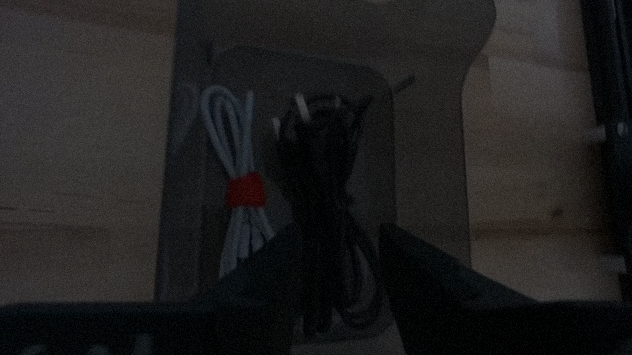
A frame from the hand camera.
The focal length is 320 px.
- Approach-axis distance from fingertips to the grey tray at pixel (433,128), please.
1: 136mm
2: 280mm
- 1
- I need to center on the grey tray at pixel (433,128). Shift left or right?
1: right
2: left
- 1
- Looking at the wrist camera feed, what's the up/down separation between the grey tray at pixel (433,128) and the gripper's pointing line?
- 8mm up.
